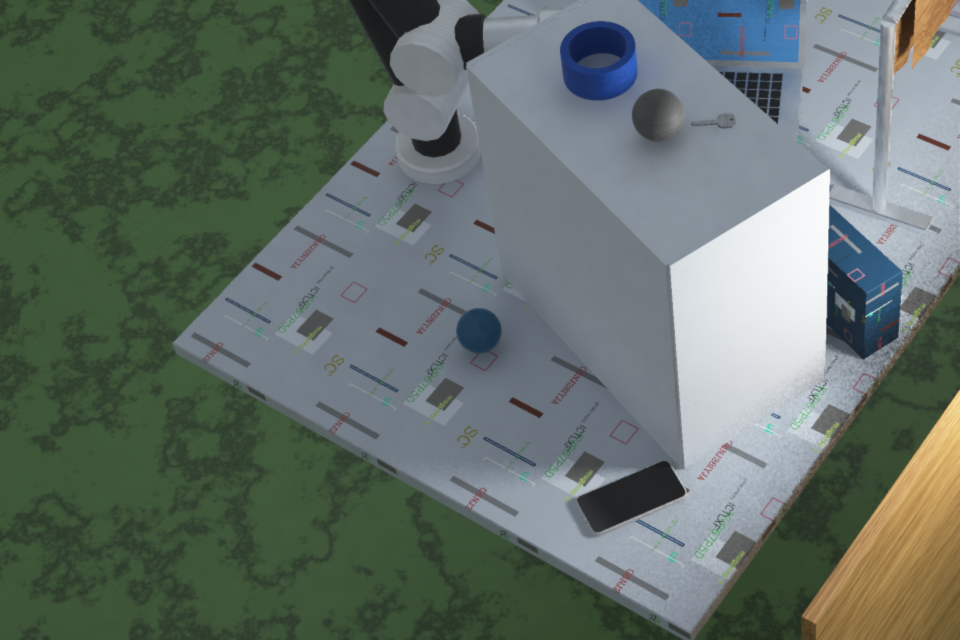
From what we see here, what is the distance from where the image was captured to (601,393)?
289.3 cm

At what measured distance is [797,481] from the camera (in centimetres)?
276.1

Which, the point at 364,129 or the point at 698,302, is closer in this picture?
the point at 698,302

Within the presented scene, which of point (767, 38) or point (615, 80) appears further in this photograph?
point (767, 38)

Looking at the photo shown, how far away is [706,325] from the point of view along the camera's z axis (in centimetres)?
258.7

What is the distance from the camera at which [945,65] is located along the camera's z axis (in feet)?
10.529

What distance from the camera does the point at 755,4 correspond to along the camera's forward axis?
3194 mm

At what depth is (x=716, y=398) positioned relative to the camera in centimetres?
272.0

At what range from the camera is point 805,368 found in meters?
2.808

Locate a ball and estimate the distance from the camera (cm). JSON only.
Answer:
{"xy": [478, 330], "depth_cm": 291.4}

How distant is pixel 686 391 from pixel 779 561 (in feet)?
3.044

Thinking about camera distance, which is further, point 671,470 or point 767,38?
point 767,38

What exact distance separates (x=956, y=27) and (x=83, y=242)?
1854mm

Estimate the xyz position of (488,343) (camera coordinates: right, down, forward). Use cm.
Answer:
(1.2, 3.4, 292.4)

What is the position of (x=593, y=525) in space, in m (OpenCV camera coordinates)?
(0.154, 0.279, 2.747)

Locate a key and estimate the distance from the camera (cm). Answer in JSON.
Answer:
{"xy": [720, 121], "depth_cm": 258.6}

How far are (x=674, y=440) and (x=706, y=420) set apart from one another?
53 mm

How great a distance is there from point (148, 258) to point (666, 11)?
53.68 inches

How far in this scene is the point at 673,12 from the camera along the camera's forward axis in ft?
10.586
